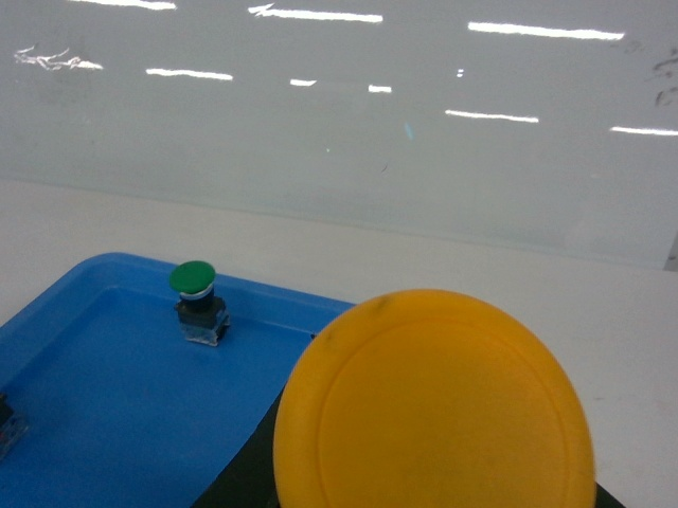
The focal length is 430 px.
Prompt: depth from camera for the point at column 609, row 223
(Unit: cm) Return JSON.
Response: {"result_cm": 51}

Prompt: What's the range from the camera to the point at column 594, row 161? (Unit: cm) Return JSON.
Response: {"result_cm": 49}

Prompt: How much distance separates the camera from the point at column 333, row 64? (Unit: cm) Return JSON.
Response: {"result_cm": 50}

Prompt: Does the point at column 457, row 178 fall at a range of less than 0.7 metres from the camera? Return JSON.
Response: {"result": true}

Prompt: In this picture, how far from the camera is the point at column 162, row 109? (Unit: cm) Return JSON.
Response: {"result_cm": 56}

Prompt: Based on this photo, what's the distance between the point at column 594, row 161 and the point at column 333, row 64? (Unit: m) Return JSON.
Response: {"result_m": 0.32}

